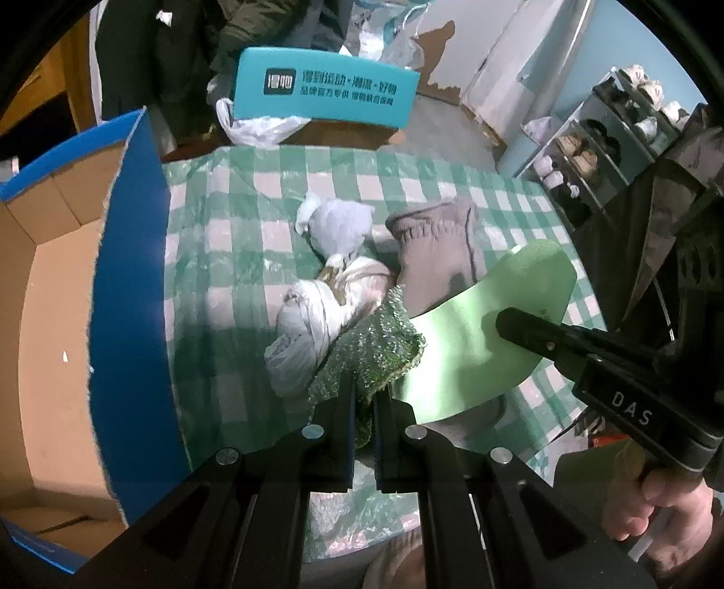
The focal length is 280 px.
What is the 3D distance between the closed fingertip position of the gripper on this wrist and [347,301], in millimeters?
87

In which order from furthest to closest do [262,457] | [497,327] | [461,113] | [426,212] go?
1. [461,113]
2. [426,212]
3. [497,327]
4. [262,457]

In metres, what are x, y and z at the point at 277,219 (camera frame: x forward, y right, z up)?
(0.252, -0.080, 0.084)

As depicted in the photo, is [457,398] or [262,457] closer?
[262,457]

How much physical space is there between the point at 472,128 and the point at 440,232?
5.496 feet

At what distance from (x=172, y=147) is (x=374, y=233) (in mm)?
704

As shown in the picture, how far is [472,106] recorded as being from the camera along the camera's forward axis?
54.98 inches

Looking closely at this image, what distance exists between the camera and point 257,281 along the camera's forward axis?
218mm

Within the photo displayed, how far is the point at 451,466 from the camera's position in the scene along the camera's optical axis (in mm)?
62

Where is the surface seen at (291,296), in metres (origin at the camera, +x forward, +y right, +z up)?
(0.197, -0.050, 0.006)

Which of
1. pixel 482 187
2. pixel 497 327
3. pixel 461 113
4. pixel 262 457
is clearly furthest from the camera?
pixel 461 113

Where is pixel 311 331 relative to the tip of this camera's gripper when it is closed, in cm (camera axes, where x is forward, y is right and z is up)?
(5.6, -3.3, 1.7)

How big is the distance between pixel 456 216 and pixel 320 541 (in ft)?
0.901

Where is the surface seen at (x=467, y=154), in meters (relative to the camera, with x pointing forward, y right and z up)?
(1.172, 0.539, 0.757)

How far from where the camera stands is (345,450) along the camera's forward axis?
0.073 meters

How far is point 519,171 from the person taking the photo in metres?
1.060

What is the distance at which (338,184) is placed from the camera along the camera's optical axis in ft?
0.966

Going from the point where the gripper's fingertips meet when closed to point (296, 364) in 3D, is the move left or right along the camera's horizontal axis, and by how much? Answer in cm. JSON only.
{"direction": "left", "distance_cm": 3.9}

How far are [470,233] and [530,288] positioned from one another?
0.308 feet

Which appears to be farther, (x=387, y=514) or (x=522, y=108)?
(x=522, y=108)

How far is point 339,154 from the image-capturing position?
0.300m

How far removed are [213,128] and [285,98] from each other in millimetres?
415

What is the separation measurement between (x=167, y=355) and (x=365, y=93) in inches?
20.44

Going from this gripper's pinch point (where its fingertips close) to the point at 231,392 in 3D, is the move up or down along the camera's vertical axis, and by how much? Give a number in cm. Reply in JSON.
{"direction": "down", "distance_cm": 2.6}

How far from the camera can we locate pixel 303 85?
1.178 feet

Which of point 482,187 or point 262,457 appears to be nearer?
point 262,457

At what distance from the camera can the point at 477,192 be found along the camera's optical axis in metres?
0.373
